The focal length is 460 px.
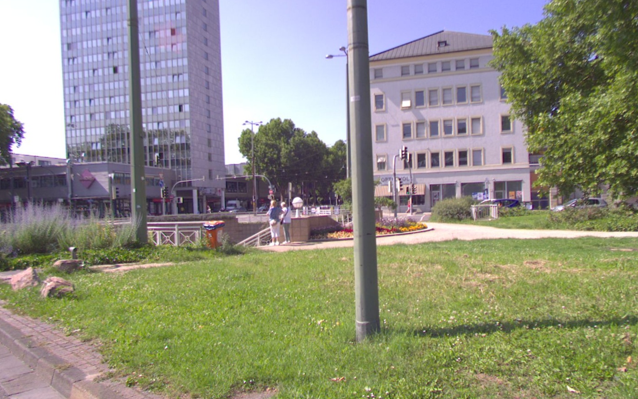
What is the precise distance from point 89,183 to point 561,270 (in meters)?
75.5

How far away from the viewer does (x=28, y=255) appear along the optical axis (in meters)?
12.8

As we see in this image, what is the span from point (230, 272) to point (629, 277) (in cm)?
567

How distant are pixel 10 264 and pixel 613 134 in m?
25.2

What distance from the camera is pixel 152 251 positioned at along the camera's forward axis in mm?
12809

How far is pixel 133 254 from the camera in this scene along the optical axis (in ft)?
40.3

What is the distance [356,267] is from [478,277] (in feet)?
6.62

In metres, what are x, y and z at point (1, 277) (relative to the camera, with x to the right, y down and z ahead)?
(-6.77, 1.63, 10.00)

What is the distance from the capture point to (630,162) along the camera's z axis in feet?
63.1

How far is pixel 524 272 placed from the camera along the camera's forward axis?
5934 millimetres

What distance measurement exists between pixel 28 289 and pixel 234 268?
3353 mm

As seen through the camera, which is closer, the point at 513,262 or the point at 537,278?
the point at 537,278

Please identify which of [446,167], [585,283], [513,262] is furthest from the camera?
[446,167]

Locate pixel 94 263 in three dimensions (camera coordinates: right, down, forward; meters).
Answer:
(-5.61, 1.55, 11.63)

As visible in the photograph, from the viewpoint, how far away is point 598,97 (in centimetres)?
2292

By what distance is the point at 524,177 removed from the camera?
5154 cm

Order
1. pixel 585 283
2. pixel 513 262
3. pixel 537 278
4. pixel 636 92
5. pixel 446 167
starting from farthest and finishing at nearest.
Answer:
1. pixel 446 167
2. pixel 636 92
3. pixel 513 262
4. pixel 537 278
5. pixel 585 283

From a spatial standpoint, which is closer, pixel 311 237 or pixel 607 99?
pixel 311 237

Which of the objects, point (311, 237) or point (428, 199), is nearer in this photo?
point (311, 237)

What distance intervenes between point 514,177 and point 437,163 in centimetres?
880

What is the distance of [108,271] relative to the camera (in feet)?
33.2

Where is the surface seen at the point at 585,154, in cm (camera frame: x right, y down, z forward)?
(1221, -202, 2055)

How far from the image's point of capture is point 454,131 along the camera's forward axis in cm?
5386
